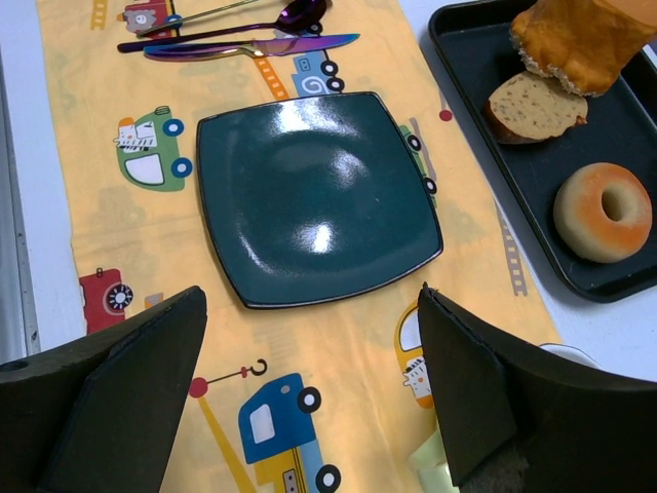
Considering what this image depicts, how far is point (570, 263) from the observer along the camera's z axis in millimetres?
366

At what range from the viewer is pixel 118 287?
30.5 cm

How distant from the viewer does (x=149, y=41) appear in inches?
15.24

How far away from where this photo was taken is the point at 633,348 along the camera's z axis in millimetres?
349

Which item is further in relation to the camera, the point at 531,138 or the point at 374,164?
the point at 531,138

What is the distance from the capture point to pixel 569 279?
336 mm

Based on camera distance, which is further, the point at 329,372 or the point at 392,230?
the point at 392,230

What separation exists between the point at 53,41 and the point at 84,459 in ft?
1.435

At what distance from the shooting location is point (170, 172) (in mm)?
344

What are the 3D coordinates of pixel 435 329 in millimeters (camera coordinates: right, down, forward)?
(34, 24, 128)

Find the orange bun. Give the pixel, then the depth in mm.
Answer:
(585, 37), 367 mm

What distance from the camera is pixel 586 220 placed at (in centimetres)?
34.7

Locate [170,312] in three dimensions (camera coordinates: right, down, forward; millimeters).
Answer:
(-45, 17, 113)

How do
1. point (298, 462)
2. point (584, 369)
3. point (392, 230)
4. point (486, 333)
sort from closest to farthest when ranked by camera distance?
point (584, 369) < point (486, 333) < point (298, 462) < point (392, 230)

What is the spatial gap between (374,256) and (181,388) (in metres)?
0.220

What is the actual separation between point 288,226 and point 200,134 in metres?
0.108

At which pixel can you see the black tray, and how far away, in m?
[512, 180], 0.367 m

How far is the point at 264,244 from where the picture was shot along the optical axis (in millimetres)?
313

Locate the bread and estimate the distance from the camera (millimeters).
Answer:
(536, 106), 397 millimeters

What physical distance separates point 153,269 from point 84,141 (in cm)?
13.5
